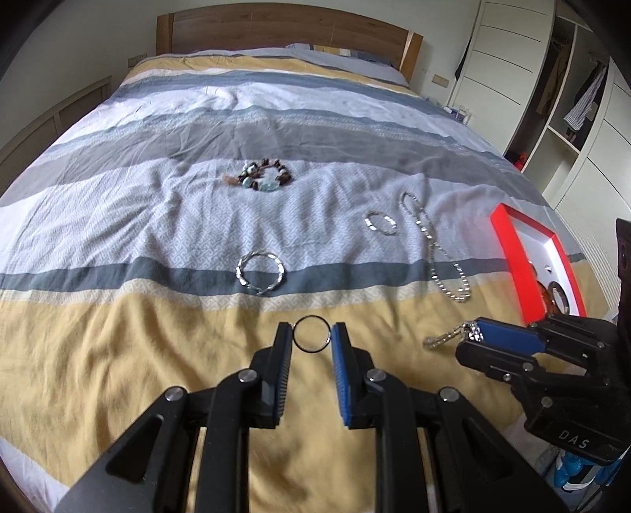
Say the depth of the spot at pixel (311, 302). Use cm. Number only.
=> 18.9
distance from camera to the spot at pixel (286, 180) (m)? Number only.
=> 0.283
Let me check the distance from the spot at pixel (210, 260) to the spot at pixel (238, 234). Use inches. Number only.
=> 1.5
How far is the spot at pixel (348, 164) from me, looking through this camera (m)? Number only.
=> 0.337
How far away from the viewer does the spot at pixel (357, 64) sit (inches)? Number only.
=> 44.7
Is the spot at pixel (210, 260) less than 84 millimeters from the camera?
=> no
